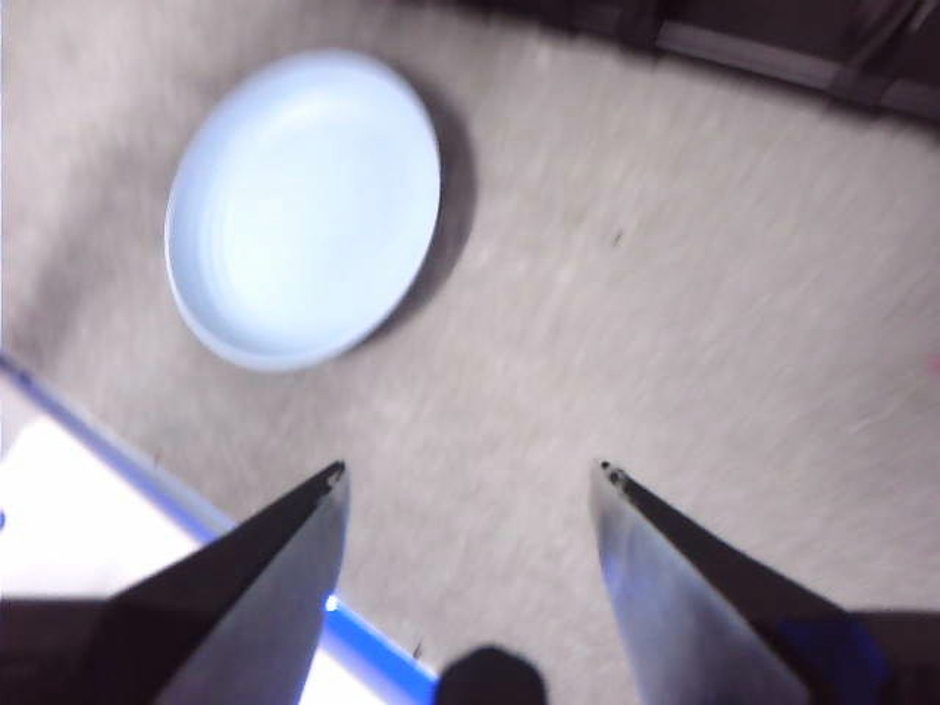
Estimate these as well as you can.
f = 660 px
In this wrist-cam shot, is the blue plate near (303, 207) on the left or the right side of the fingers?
left

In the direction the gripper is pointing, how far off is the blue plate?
32.3 cm

